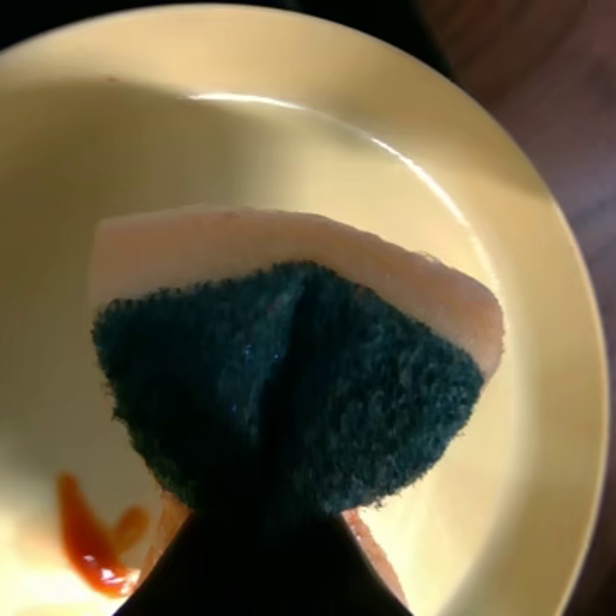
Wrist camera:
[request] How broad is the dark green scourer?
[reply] ~3 centimetres.
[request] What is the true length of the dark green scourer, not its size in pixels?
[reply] ~5 centimetres.
